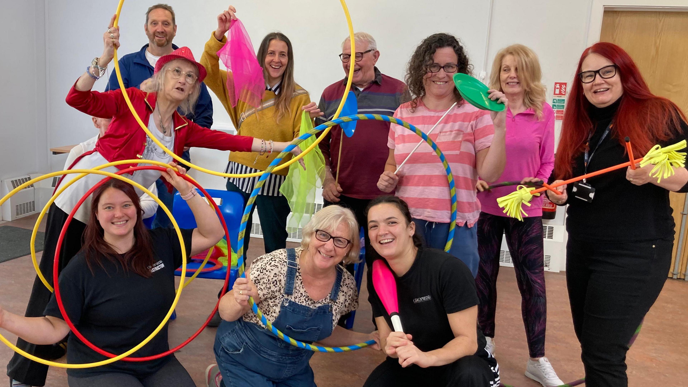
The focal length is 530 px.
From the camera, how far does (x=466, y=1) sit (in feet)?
17.8

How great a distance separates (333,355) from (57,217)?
1.85 m

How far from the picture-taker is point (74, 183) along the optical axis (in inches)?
103

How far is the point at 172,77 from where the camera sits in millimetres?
2590

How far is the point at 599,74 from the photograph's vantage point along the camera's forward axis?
2.13 metres

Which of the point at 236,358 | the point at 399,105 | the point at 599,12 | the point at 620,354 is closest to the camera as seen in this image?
the point at 620,354

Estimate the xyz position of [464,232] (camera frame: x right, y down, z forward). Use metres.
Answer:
(0.61, 0.20, 2.66)

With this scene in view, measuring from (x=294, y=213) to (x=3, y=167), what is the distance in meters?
4.66

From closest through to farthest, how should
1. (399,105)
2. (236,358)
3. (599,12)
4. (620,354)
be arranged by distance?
(620,354) < (236,358) < (399,105) < (599,12)

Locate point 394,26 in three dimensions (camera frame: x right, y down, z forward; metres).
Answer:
(0.53, -1.77, 5.60)

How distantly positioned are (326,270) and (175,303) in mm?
687

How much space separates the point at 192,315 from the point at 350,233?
207 cm

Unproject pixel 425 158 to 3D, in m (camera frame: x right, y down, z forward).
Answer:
(0.41, -0.18, 2.65)

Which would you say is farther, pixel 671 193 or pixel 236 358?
pixel 671 193

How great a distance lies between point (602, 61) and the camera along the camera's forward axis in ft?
6.98

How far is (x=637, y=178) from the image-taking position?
195 cm

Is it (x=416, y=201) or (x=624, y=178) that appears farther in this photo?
(x=416, y=201)

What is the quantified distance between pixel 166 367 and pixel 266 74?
5.89ft

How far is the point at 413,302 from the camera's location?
7.55 ft

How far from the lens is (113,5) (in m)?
6.19

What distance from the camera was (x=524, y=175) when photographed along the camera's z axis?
3.21 metres

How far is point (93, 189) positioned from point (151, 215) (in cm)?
89
